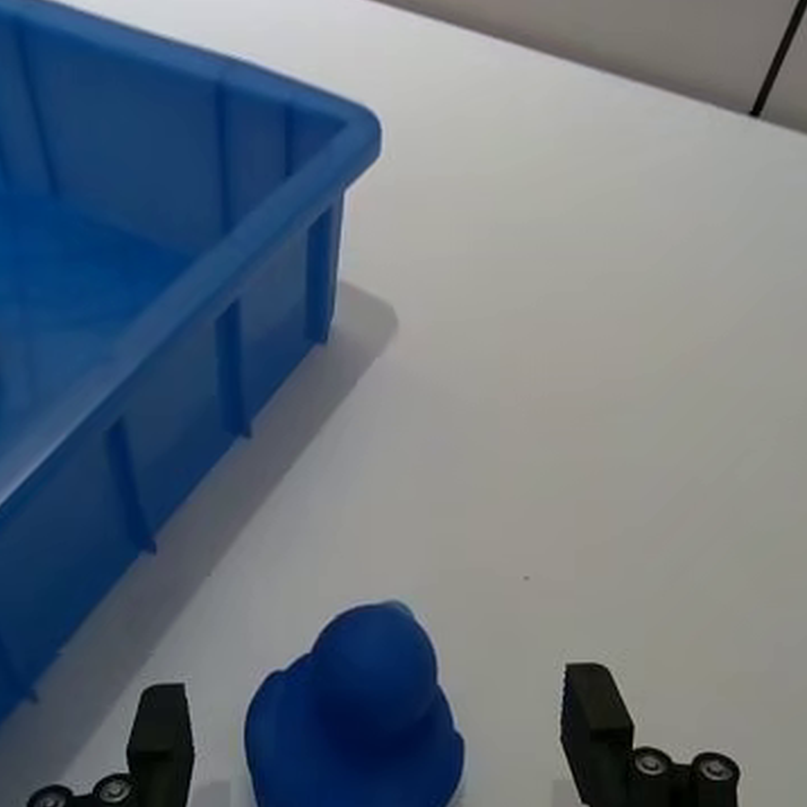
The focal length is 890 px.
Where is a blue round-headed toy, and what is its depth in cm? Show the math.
Pixel: (351, 742)
Opposite edges: (249, 770), (447, 708)
Apparent size = sqrt((447 - 249)^2 + (770 - 708)^2) = 207 px
Physical size: about 4.2 cm
Distance = focal length * physical size / apparent size = 890 * 4.2 / 207 = 18.1 cm
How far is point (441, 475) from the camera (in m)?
0.267
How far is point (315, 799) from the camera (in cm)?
17.4
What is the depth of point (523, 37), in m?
0.441
